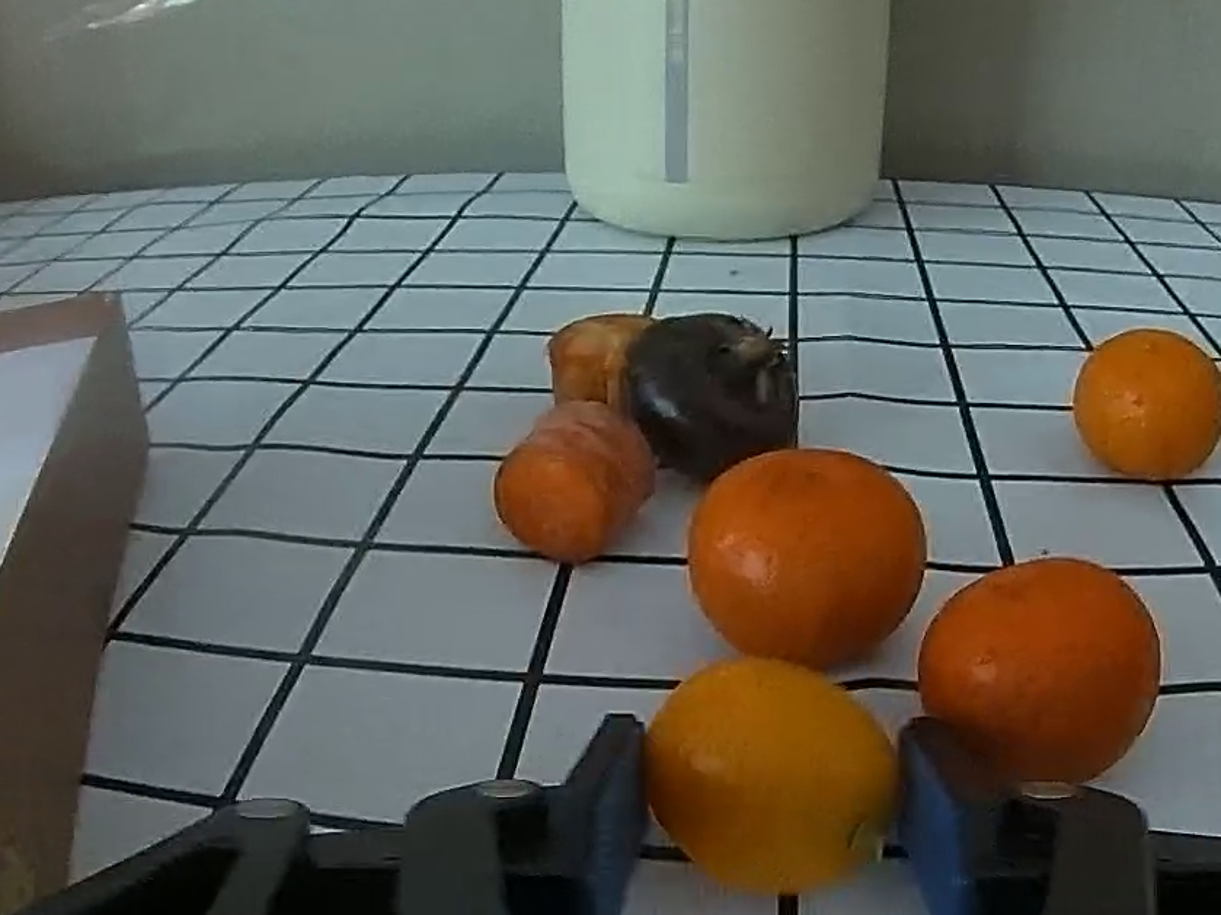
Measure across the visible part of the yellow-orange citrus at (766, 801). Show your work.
Actual span ≈ 3.1 cm
Edges: (754, 894), (785, 661)
Span in the image = √((785 − 754)² + (894 − 661)²) = 235 px
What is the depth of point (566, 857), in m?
0.10
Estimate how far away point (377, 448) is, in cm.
26.5
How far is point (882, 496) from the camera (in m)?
0.19
